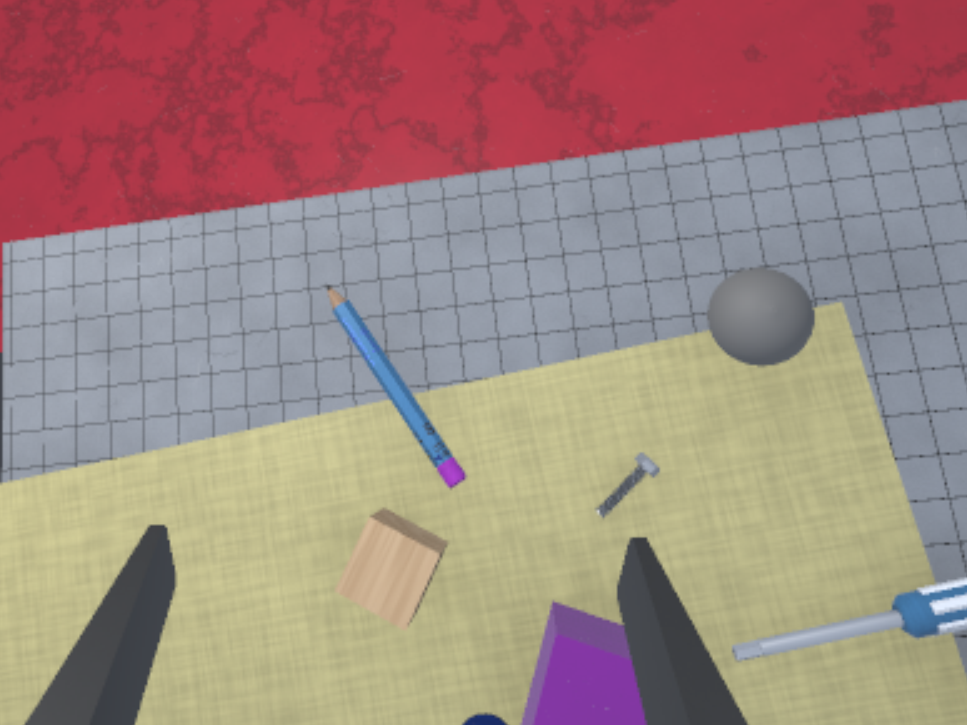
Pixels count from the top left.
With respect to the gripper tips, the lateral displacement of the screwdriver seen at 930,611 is 7.7 in to the right.
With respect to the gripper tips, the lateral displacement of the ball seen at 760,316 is 5.3 in to the right.
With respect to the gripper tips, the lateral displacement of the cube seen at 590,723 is 2.5 in to the right.
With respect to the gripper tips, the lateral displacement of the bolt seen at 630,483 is 3.6 in to the right.
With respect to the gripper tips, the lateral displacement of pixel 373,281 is 0.7 in to the left.
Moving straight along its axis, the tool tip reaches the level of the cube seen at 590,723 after 2.2 in.
